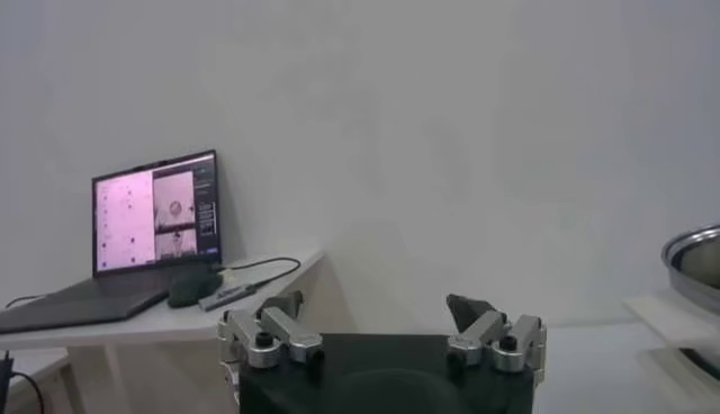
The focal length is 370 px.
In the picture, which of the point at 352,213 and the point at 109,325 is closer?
the point at 109,325

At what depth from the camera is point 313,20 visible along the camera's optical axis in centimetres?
78.3

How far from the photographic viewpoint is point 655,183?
61.8 cm

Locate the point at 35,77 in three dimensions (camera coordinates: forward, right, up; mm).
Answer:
(1043, -920, 385)

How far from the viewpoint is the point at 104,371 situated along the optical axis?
3.287ft

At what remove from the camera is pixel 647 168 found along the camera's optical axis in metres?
0.619

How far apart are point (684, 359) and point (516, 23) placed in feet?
1.902

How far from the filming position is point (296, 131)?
2.671 ft

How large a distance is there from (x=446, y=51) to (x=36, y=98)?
114.3 cm

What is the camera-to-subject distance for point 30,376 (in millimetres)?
1059

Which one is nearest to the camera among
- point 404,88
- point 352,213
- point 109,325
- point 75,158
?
point 109,325

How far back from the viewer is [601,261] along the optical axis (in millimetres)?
652

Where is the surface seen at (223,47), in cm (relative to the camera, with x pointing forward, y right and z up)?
(85.6, -31.7, 38.3)

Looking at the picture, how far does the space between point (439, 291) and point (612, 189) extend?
35.8 centimetres

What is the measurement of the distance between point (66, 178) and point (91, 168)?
10.1cm

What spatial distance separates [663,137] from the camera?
1.997 feet

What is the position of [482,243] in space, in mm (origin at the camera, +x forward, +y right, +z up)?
(711, 234, -58)

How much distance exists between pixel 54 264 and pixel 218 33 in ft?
2.768

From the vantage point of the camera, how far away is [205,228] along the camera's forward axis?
0.844 metres

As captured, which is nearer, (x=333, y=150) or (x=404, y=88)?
(x=404, y=88)

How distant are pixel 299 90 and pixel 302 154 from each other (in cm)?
13.8

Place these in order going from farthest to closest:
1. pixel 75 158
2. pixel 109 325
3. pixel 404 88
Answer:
pixel 75 158
pixel 404 88
pixel 109 325
